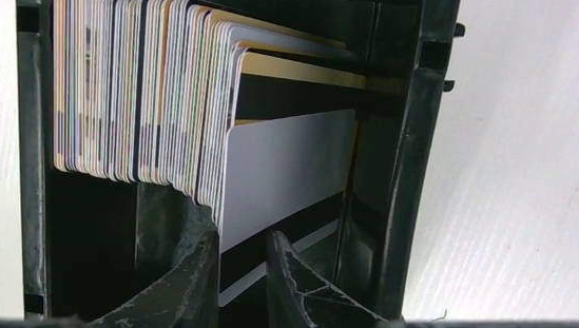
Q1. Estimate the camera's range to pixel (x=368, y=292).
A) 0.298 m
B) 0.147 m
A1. B

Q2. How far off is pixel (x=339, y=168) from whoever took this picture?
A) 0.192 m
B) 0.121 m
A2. A

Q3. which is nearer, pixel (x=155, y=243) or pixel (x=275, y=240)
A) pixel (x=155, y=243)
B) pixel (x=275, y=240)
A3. B

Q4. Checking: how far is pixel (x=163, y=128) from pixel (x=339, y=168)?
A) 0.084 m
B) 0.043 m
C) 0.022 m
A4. A

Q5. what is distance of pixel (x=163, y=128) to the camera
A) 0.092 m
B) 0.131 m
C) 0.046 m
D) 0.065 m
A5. B

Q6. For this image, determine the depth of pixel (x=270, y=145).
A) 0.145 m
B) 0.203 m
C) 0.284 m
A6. A

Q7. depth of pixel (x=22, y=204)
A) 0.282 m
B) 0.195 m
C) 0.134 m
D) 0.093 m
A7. C

